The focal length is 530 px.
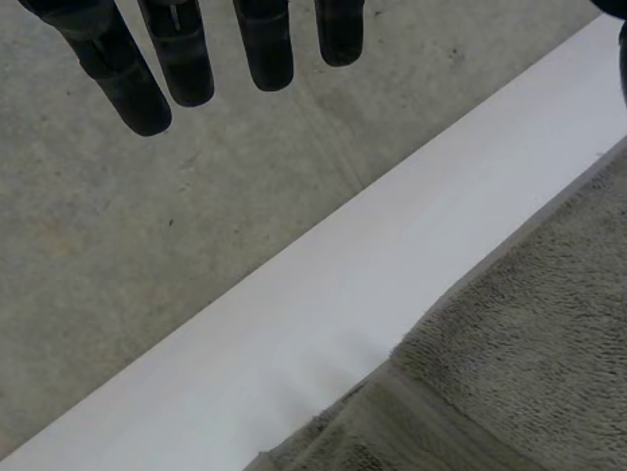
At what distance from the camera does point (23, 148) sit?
543 millimetres

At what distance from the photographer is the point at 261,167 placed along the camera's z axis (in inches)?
24.61

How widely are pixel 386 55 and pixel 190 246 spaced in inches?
13.15

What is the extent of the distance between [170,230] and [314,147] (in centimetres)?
19.3

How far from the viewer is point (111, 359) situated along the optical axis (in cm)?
59.1

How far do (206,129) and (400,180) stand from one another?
225 mm

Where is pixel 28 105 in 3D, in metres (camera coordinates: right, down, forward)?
(-0.275, -0.125, 0.540)

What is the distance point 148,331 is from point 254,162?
22.6 centimetres

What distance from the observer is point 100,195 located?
57.1 centimetres

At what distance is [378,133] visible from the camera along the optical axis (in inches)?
26.39

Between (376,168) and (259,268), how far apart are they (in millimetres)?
194

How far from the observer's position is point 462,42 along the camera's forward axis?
69.6 centimetres

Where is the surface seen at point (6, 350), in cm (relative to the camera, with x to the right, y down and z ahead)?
(-31.3, 11.8, 55.7)

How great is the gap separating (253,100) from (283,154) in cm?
6.8

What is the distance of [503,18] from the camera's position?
0.714 meters

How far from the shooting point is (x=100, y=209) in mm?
572

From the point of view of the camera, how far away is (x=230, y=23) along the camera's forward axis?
59.4cm

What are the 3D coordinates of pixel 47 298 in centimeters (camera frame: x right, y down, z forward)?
(-27.4, 6.5, 56.5)
